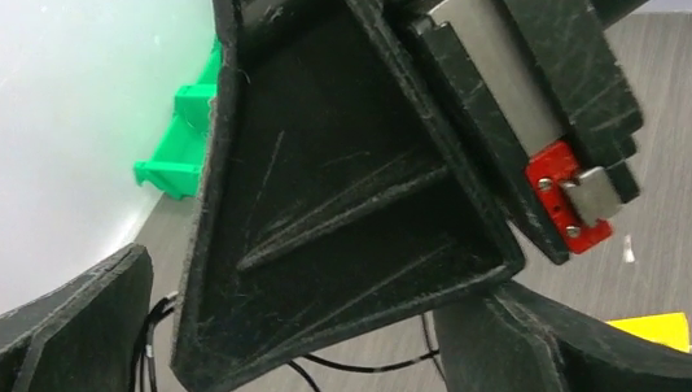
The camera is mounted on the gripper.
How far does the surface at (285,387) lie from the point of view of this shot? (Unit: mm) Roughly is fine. ~524 mm
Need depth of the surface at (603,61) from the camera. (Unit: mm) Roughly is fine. ~83 mm
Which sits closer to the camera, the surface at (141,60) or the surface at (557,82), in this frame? the surface at (557,82)
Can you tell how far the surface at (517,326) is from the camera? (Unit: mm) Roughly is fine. ~94 mm
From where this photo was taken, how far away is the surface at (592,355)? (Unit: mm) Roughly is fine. ~78 mm
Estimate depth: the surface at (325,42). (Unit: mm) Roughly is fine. ~94 mm
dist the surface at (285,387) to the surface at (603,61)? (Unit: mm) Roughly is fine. ~493 mm
